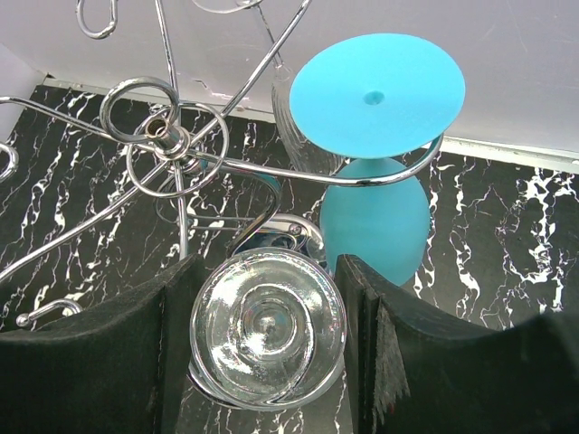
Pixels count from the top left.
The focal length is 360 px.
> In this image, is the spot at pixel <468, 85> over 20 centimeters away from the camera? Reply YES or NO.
YES
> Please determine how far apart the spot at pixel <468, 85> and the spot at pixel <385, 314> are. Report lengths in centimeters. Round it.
Close to 43 centimeters.
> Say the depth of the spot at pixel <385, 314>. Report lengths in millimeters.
Maybe 83 millimeters.
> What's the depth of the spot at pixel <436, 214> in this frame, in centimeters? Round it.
About 47 centimeters.
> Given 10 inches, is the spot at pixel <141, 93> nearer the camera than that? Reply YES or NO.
NO
